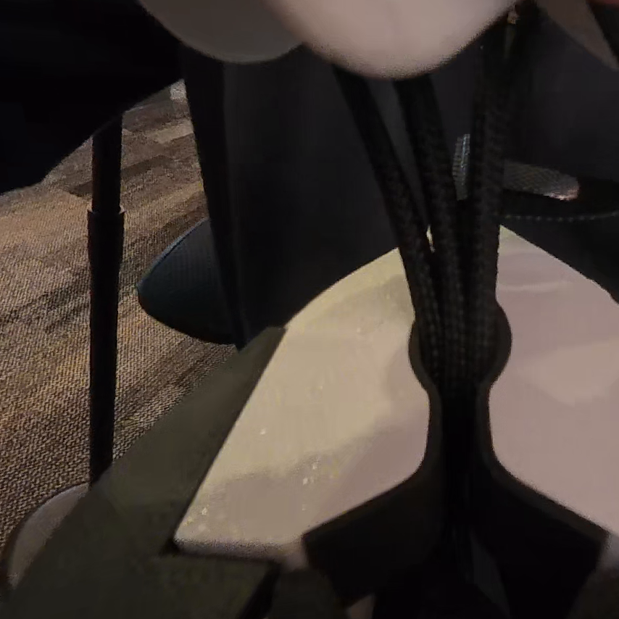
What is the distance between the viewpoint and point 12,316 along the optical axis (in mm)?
1459

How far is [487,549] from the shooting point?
74mm

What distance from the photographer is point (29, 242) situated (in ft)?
5.53

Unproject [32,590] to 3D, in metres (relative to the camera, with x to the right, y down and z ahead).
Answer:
(-0.026, 0.028, 0.071)

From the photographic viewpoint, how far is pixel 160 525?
7.3cm

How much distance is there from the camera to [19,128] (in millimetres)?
281

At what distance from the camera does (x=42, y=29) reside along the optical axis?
0.817 feet

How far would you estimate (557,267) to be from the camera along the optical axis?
9.8 centimetres

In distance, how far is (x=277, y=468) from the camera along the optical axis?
2.99 inches

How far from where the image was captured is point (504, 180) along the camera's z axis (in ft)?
0.34

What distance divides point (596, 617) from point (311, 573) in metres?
0.03

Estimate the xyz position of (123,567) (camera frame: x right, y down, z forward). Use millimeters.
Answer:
(-18, 27, 70)

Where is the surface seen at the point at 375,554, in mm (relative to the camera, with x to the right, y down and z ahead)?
(9, 29, 71)
